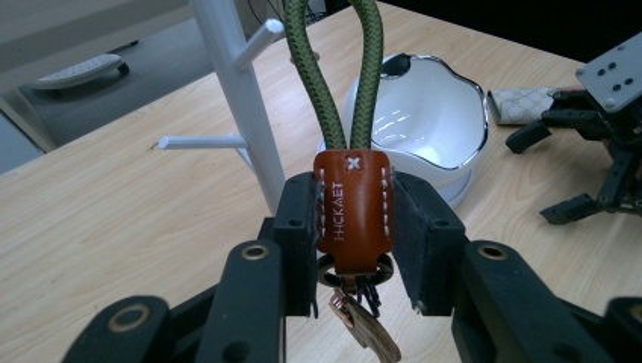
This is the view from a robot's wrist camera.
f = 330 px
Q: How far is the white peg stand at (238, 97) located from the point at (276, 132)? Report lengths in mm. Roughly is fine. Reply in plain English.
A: roughly 240 millimeters
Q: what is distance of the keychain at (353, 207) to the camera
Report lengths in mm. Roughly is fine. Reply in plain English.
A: Looks like 90 millimeters.
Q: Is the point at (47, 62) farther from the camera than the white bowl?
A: yes
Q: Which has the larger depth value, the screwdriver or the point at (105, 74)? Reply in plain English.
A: No screwdriver in view, so I can't say.
